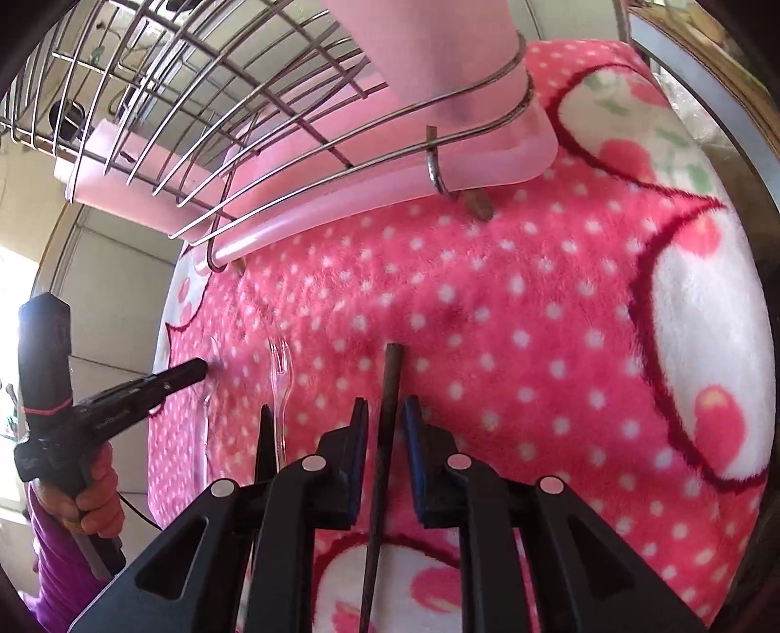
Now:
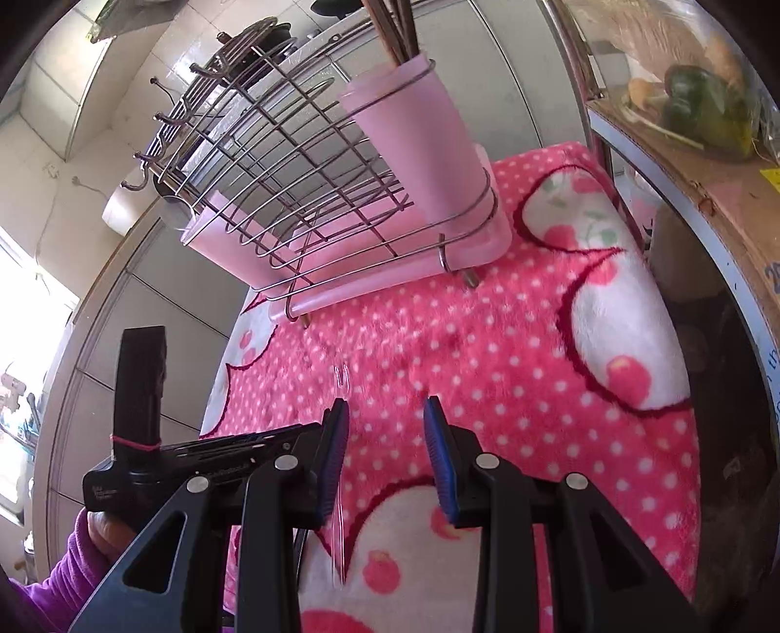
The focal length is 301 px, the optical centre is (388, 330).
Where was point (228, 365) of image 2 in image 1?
[167, 325]
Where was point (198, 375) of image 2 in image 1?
hidden
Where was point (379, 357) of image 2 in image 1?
[330, 333]
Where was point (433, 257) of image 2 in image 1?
[416, 168]
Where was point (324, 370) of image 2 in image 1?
[259, 344]
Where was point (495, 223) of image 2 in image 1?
[528, 118]
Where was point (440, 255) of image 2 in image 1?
[429, 163]
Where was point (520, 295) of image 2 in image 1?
[568, 244]
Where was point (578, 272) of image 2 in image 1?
[661, 223]
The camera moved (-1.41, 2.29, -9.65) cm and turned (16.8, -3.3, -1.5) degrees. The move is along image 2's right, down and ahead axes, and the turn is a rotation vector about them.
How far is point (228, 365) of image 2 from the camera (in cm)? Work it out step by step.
In image 1: (167, 325)
Lens distortion: too large to triangulate
Depth ≈ 38.9 cm
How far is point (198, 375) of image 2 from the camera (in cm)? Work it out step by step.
In image 1: hidden, so can't triangulate
Depth ≈ 84.6 cm
